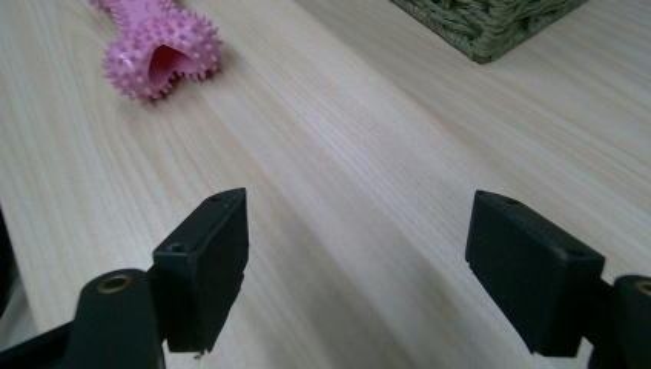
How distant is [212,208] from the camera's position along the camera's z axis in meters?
0.082

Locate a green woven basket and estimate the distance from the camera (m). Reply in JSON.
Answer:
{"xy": [493, 23], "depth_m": 0.148}

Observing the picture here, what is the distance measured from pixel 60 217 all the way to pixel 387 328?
0.151 metres

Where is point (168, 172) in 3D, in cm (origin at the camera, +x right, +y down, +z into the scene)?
(-7.4, -0.5, 15.7)

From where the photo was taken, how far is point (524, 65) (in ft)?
0.545

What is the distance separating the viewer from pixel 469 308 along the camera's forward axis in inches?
4.63

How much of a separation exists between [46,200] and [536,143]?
0.226 metres

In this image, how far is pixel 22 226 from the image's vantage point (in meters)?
0.151

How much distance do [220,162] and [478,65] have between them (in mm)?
137

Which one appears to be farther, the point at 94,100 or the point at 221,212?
the point at 94,100

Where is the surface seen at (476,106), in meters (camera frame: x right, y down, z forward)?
(0.072, -0.037, 0.157)

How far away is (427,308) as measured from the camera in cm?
11.9

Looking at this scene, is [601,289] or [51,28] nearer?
[601,289]

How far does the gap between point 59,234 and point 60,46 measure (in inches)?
5.29

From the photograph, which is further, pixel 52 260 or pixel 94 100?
pixel 94 100

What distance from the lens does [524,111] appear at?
0.153m

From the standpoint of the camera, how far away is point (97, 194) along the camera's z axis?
155mm

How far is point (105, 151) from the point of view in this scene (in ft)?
0.547
